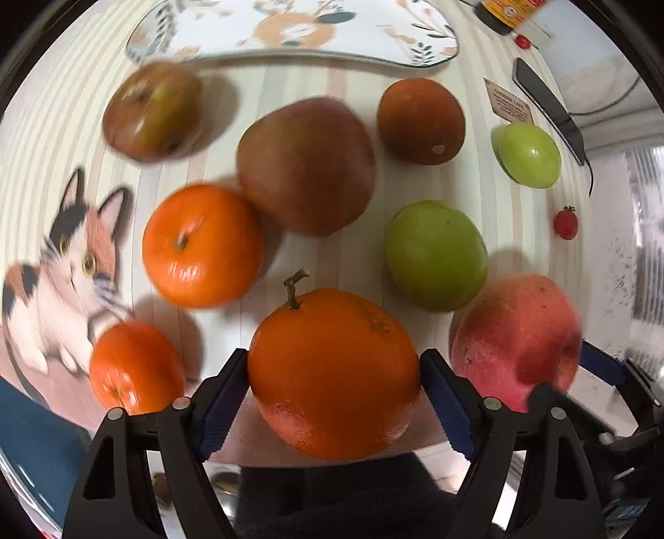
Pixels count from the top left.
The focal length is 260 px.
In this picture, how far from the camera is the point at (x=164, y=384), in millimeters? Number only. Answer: 108
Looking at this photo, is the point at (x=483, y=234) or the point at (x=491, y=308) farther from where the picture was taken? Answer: point at (x=483, y=234)
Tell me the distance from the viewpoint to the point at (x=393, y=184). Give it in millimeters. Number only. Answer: 162
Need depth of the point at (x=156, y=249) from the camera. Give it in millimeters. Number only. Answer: 99
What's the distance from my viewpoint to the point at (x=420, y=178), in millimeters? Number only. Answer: 166
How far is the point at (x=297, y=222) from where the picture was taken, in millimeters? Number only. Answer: 110
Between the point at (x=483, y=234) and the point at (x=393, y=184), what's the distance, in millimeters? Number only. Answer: 87
